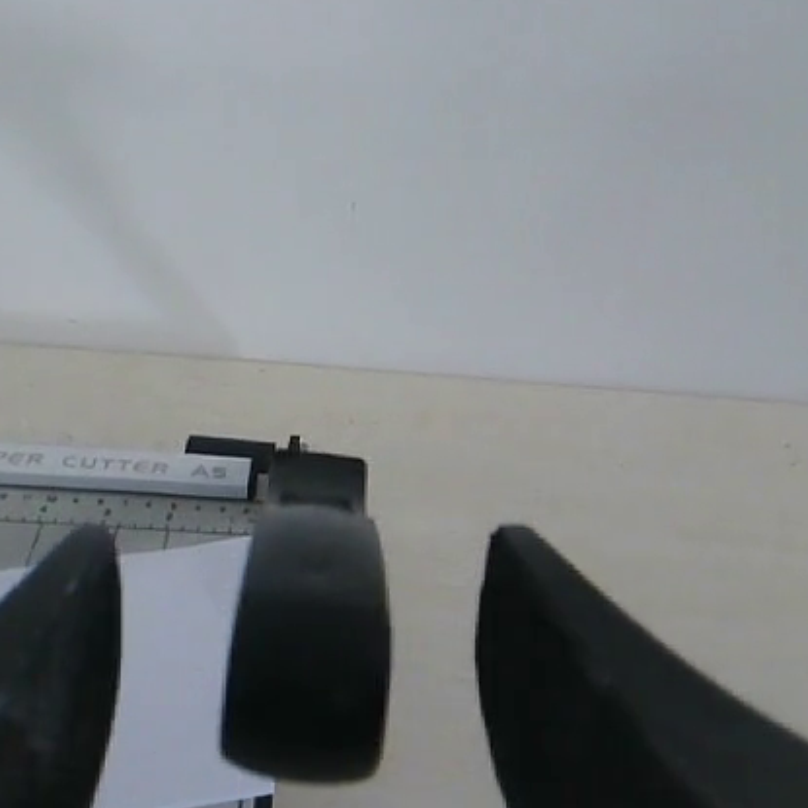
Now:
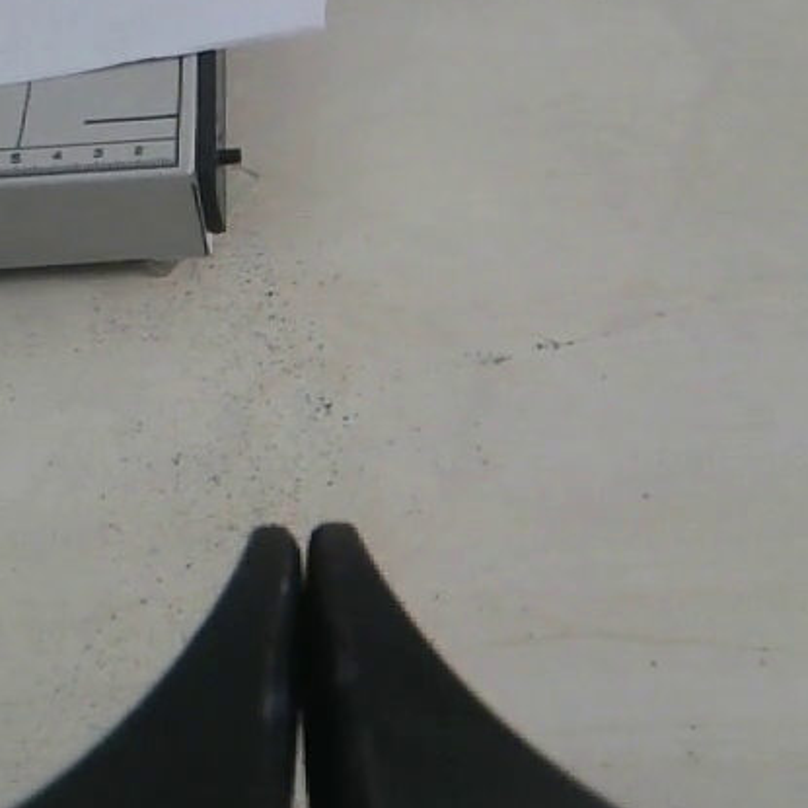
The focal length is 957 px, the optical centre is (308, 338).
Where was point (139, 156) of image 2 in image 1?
out of view
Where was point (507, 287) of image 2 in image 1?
out of view
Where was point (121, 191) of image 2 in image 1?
out of view
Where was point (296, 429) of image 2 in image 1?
out of view
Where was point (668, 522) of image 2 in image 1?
out of view
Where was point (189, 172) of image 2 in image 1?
out of view
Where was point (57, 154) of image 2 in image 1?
out of view
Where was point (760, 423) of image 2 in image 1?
out of view
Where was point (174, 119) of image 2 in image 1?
out of view
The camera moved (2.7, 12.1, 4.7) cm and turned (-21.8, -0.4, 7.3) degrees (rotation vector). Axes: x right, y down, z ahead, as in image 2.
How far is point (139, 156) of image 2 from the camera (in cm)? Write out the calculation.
Same point in image 1: out of view, so can't triangulate
Estimated depth ≈ 23.4 cm
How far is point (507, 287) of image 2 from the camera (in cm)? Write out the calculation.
Same point in image 1: out of view, so can't triangulate
Estimated depth ≈ 25.1 cm
